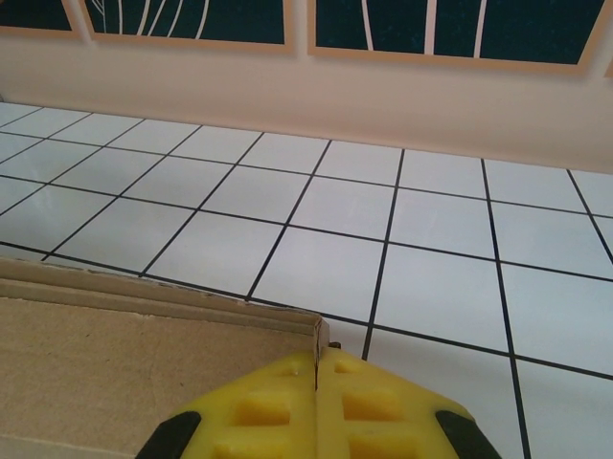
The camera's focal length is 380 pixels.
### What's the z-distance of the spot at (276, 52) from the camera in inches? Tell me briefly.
Looks like 20.1 in.

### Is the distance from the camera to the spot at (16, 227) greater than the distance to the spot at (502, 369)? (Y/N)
Y

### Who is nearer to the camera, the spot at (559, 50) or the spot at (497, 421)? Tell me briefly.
Going with the spot at (497, 421).

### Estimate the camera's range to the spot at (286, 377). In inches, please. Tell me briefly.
Roughly 3.1 in from the viewpoint.

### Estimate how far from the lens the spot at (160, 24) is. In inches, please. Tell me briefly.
The spot at (160, 24) sits about 21.0 in away.

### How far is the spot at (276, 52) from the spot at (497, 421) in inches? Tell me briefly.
~19.1 in

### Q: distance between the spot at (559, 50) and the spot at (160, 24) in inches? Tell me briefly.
20.2 in

